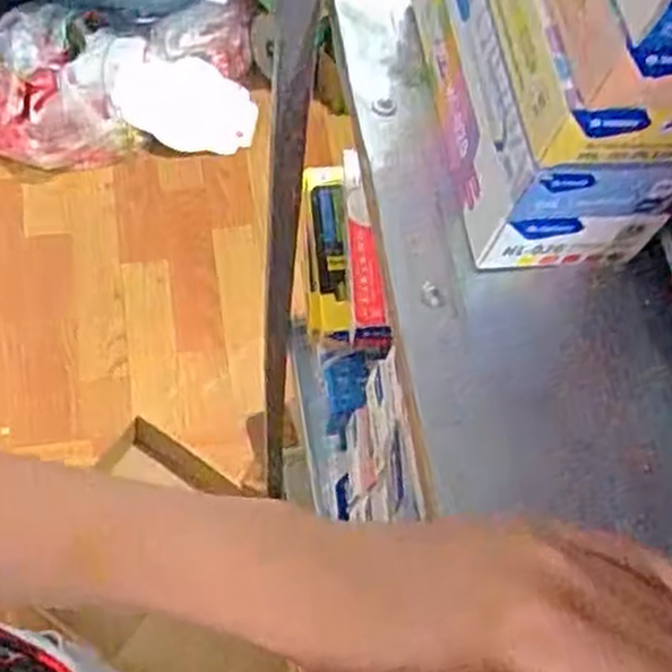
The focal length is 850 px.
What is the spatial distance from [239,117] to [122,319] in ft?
1.510

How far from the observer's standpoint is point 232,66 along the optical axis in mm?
1676

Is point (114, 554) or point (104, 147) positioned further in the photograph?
point (104, 147)

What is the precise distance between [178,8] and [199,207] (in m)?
0.356

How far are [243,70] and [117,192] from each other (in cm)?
37.9

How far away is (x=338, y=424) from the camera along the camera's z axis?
0.622 metres

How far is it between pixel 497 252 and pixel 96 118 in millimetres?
1357

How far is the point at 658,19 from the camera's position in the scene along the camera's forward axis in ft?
0.748

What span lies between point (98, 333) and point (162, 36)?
559 mm

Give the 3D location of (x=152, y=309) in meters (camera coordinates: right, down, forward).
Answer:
(-0.309, -0.043, 1.411)

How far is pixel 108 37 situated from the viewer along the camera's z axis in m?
1.536

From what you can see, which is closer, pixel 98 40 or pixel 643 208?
pixel 643 208

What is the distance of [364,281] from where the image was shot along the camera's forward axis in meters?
0.560

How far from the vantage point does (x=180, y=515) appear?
0.893 feet

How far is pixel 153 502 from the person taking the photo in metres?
0.277

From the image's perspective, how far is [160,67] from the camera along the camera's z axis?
1.589 m

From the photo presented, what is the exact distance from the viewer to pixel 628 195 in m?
0.300

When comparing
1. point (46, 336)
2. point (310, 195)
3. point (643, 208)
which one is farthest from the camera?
point (46, 336)

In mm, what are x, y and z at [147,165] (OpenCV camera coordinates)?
(-349, -312, 1567)

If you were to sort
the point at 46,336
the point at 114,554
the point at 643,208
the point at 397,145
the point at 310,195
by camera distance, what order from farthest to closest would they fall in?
1. the point at 46,336
2. the point at 310,195
3. the point at 397,145
4. the point at 643,208
5. the point at 114,554

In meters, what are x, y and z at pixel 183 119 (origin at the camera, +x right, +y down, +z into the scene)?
(-0.285, -0.401, 1.589)

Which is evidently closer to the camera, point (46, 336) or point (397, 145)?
point (397, 145)

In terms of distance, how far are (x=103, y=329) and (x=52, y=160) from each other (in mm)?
340
